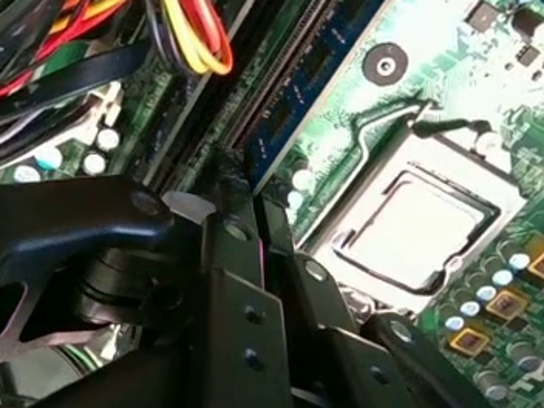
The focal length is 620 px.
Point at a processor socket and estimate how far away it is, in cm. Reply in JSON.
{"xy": [419, 214], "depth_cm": 18.2}
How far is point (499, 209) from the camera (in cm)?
18.0
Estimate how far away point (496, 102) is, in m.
0.167
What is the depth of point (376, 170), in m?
0.176
